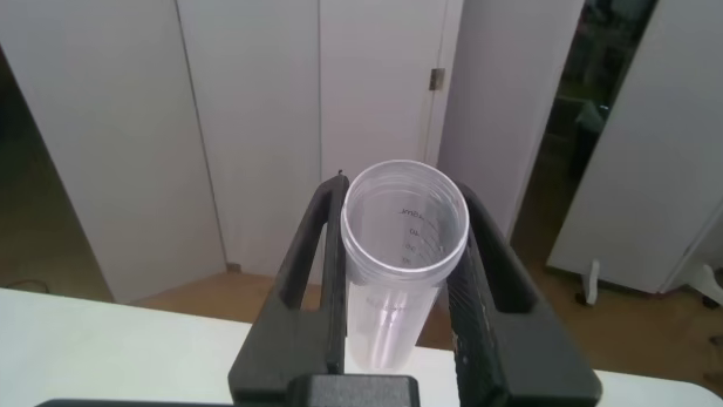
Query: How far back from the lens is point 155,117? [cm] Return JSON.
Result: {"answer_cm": 113.1}
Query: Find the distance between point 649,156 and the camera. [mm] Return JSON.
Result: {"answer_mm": 1194}
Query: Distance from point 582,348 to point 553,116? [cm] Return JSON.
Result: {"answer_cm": 158.8}
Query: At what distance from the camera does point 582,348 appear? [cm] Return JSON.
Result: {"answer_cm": 127.2}
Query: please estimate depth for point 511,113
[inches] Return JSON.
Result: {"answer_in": 36.3}
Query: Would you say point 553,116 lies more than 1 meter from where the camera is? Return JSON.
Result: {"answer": true}
